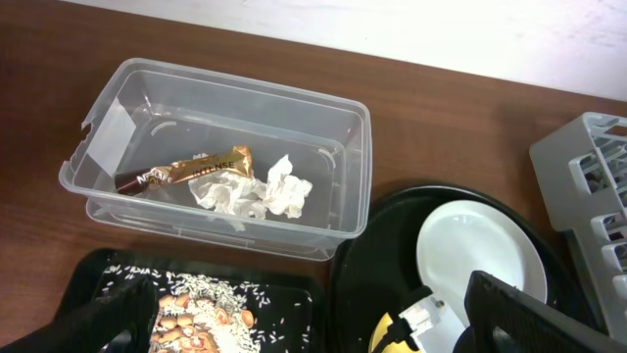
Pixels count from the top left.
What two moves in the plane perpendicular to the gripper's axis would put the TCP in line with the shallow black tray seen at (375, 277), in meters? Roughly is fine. right by 0.08 m / down by 0.23 m
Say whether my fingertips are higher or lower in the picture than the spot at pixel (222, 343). higher
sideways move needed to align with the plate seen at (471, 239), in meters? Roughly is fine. right by 0.23 m
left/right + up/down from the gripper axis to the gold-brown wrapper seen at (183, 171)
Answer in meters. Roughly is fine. left by 0.17 m / down by 0.10 m
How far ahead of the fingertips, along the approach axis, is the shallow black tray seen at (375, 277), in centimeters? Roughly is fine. roughly 25 cm
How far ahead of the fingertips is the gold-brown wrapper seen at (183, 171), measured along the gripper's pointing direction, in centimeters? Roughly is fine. roughly 30 cm
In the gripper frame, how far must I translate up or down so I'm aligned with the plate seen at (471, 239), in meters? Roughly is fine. down by 0.21 m
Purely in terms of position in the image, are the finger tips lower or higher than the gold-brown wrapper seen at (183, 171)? lower
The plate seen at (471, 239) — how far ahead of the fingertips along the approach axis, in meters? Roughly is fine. roughly 0.31 m
